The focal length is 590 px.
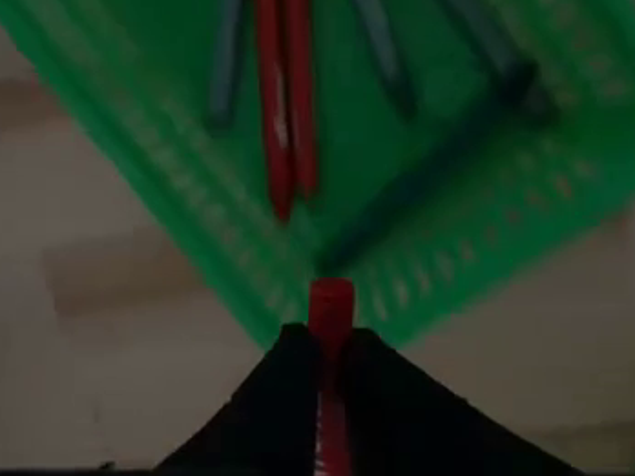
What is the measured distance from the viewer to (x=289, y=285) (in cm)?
17.9

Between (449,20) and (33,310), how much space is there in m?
0.180

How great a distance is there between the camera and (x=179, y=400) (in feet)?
0.735

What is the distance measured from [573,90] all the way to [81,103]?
12.8 cm

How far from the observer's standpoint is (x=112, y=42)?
182mm

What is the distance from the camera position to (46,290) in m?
0.219

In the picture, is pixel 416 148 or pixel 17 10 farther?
pixel 416 148

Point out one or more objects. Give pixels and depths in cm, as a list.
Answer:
- perforated bright-green plastic bin (590,39): 14.2 cm
- slim red plastic pen (329,316): 10.3 cm

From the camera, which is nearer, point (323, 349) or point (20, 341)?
point (323, 349)

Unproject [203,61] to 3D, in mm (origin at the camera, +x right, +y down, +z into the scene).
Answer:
(-37, -57, 191)

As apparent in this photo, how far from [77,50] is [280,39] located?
0.196ft

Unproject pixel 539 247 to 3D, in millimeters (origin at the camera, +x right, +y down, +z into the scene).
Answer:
(52, 2, 141)

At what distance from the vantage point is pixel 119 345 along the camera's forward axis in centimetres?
22.1

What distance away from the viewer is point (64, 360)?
0.738ft

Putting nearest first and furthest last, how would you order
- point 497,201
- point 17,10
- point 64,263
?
point 17,10, point 497,201, point 64,263

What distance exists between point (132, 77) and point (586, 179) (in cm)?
13.1

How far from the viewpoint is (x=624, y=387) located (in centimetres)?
20.7

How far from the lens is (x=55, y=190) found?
20.9cm
